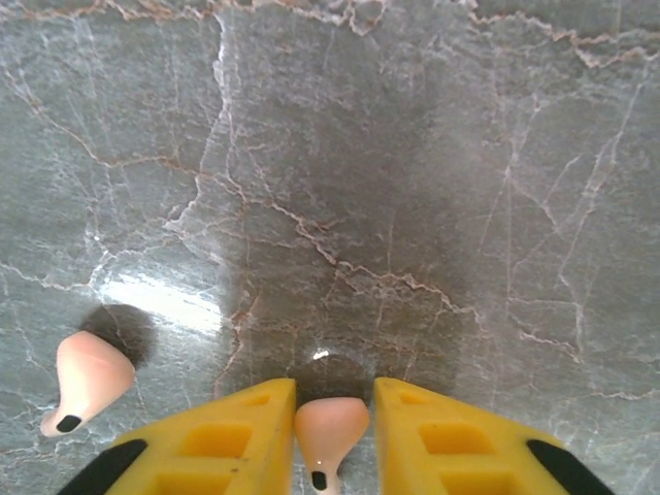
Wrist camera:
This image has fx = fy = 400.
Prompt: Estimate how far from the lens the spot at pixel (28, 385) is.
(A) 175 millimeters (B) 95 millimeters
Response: B

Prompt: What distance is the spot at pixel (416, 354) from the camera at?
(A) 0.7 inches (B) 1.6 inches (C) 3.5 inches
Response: C

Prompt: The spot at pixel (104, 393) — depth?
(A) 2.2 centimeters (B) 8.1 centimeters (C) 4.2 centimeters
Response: B

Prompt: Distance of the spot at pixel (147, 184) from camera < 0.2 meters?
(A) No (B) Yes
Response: B

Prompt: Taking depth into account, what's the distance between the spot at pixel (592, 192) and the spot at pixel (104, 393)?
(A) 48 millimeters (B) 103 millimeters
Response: B

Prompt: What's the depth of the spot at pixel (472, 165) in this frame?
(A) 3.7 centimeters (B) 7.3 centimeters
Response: B

